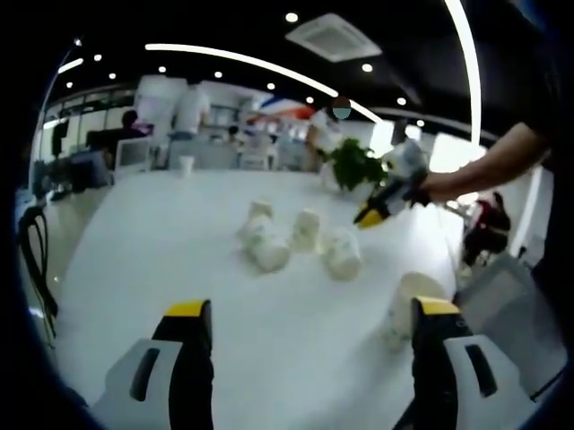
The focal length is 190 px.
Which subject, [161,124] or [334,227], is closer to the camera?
[334,227]

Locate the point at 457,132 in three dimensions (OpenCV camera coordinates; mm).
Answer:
(3976, -2342, 3501)

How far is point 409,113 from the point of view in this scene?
3.752 meters

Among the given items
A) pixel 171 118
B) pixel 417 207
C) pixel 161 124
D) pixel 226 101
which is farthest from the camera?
pixel 226 101

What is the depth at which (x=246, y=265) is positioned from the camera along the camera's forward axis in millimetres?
314

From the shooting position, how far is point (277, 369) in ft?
0.512

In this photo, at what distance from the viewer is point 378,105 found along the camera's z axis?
4225 millimetres

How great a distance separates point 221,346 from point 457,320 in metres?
0.221

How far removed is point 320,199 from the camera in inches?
32.62

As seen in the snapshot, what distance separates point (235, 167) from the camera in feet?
3.775

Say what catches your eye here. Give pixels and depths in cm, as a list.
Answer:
- broad white worktop (179, 233): 34.6 cm
- lone cup (405, 305): 17.0 cm

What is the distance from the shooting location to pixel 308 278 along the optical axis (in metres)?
0.320

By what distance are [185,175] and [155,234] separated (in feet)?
1.898

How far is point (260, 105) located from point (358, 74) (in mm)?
2754

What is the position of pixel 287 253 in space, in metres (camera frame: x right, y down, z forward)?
(-0.035, 0.057, 0.317)

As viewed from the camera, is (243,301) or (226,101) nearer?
(243,301)

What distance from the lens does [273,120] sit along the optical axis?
4796 millimetres

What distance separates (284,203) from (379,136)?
5.371 metres
